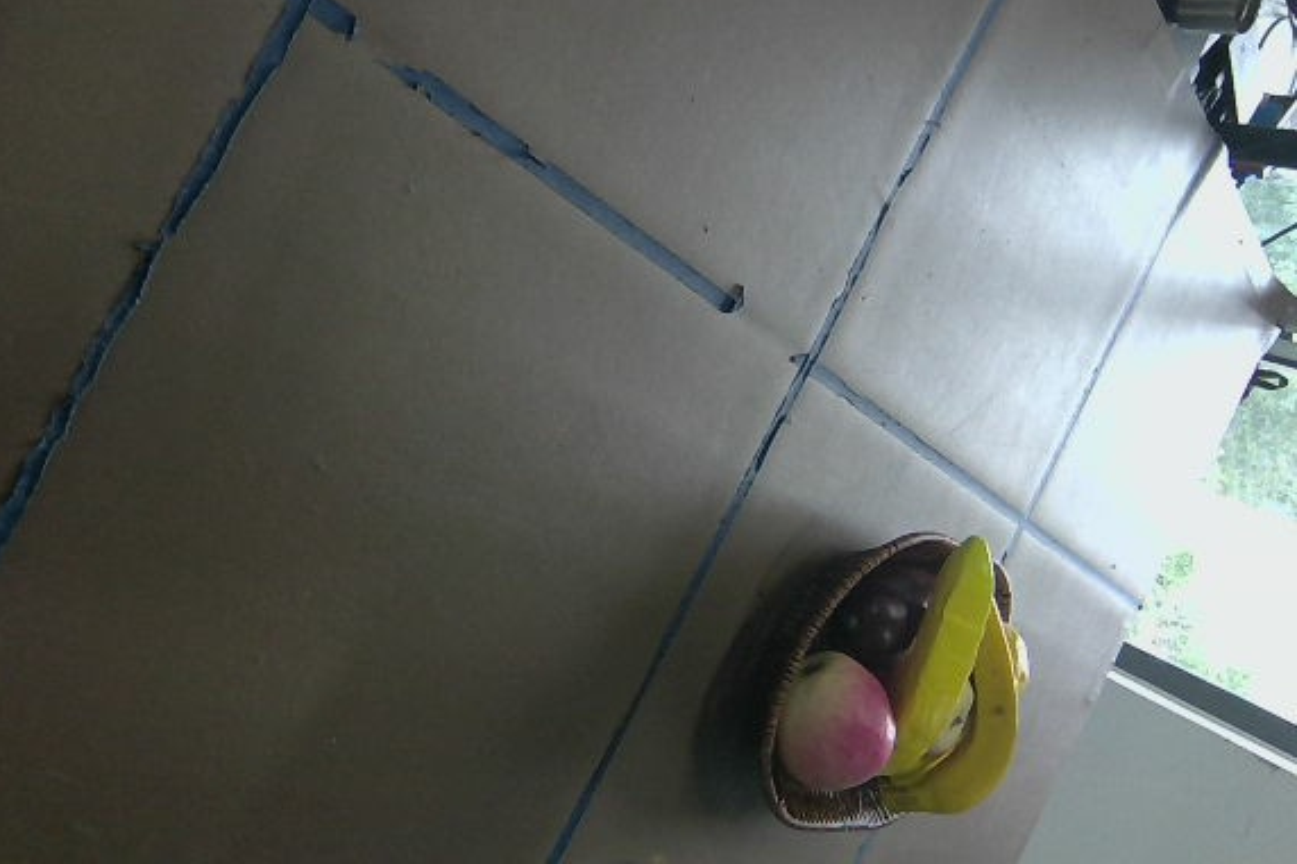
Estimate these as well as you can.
Give the depth of the apple at (835, 729) relative to the camera. Report lengths in cm. 65.5 cm
Find the real distance, not the image one, between the apple at (835, 729) and the banana at (937, 665). Report lengths in cm. 8.6 cm
How much is the width of the apple at (835, 729)? Report lengths in cm. 7.2 cm
How far is the banana at (937, 665) from where the picture was taken? Report lengths in cm. 68.7 cm
Figure out the length of the banana at (937, 665). Report lengths in cm. 16.9 cm
